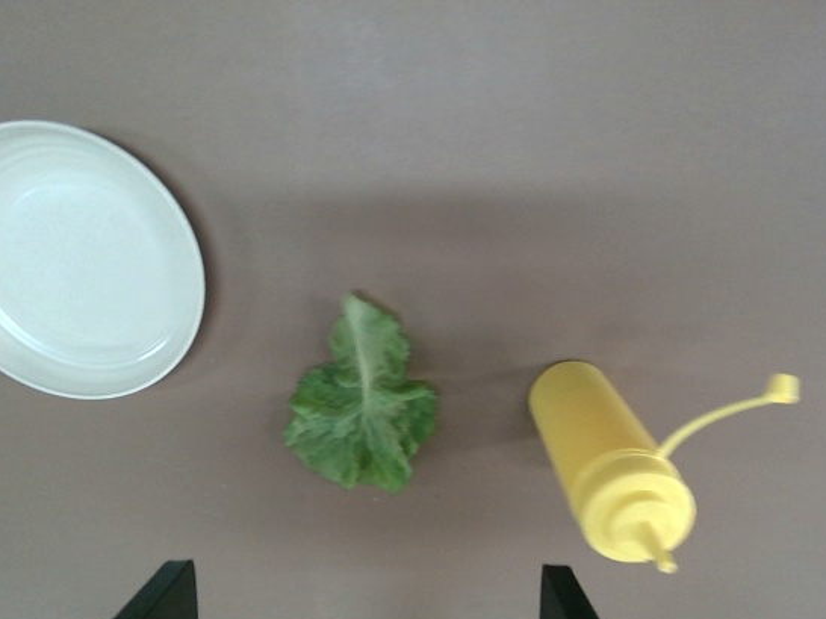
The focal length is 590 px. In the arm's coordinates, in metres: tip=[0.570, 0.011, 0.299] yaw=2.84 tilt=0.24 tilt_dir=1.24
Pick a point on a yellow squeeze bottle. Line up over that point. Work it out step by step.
Yellow squeeze bottle: pixel (633, 506)
Spot straight below the gripper: (397, 305)
Offset right in the image ≈ 0.128 m
Offset up in the image ≈ -0.069 m
Image right, in the arm's axes = (cos(yaw), sin(yaw)) = (cos(2.84), sin(2.84)) = (-0.955, 0.297)
Image up, in the arm's axes = (-sin(yaw), cos(yaw)) = (-0.297, -0.955)
Move = offset right × image right + offset up × image up = 0.128 × (-0.955, 0.297) + (-0.069) × (-0.297, -0.955) = (-0.102, 0.104) m
New position = tip + move = (0.570, 0.011) + (-0.102, 0.104) = (0.468, 0.115) m
Length of the move = √((-0.102)² + 0.104²) = 0.146 m
Lined up already (within 0.02 m)? 0.146 ≥ 0.02, so no
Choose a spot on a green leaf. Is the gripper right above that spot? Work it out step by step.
Green leaf: pixel (360, 423)
Spot straight below the gripper: (397, 305)
Offset right in the image ≈ -0.031 m
Offset up in the image ≈ -0.091 m
Image right, in the arm's axes = (cos(yaw), sin(yaw)) = (cos(2.84), sin(2.84)) = (-0.955, 0.297)
Image up, in the arm's axes = (-sin(yaw), cos(yaw)) = (-0.297, -0.955)
Move = offset right × image right + offset up × image up = -0.031 × (-0.955, 0.297) + (-0.091) × (-0.297, -0.955) = (0.057, 0.078) m
New position = tip + move = (0.570, 0.011) + (0.057, 0.078) = (0.627, 0.089) m
Length of the move = √(0.057² + 0.078²) = 0.097 m
Lined up (within 0.02 m)? 0.097 ≥ 0.02, so no
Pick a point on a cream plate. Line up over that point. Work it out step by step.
Cream plate: pixel (65, 271)
Spot straight below the gripper: (397, 305)
Offset right in the image ≈ -0.245 m
Offset up in the image ≈ 0.032 m
Image right, in the arm's axes = (cos(yaw), sin(yaw)) = (cos(2.84), sin(2.84)) = (-0.955, 0.297)
Image up, in the arm's axes = (-sin(yaw), cos(yaw)) = (-0.297, -0.955)
Move = offset right × image right + offset up × image up = -0.245 × (-0.955, 0.297) + 0.032 × (-0.297, -0.955) = (0.224, -0.103) m
New position = tip + move = (0.570, 0.011) + (0.224, -0.103) = (0.794, -0.092) m
Length of the move = √(0.224² + (-0.103)²) = 0.247 m
Lined up already (within 0.02 m)? 0.247 ≥ 0.02, so no
